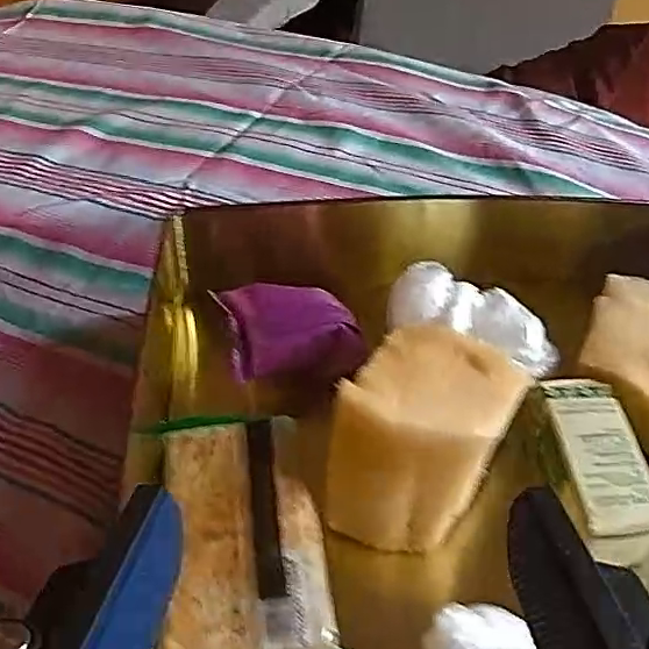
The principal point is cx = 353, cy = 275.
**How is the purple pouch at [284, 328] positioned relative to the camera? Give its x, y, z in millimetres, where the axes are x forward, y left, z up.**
(292, 24, -7)

